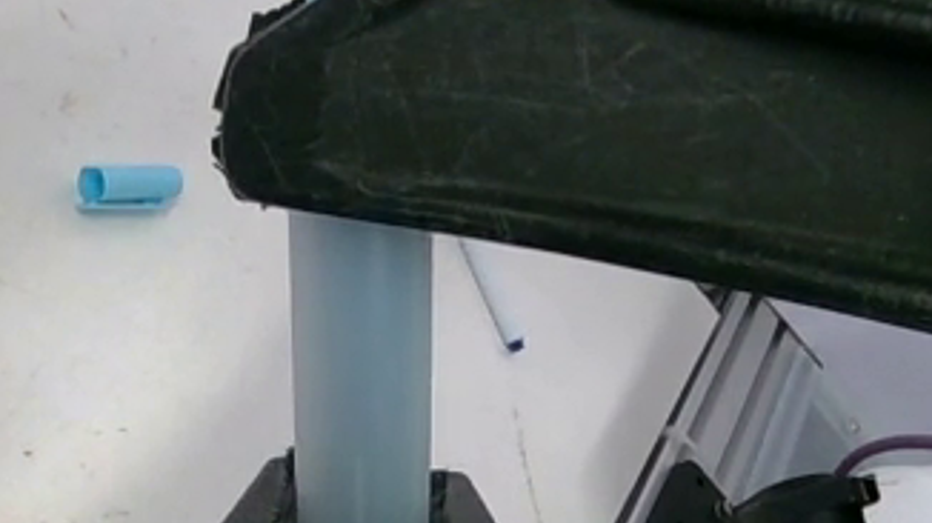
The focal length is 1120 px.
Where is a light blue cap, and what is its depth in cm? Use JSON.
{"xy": [107, 187], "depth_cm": 46.2}
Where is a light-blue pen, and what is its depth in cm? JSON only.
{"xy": [361, 278], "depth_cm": 10.4}
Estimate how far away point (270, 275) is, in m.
0.524
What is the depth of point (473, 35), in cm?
9.2
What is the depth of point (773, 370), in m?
0.769
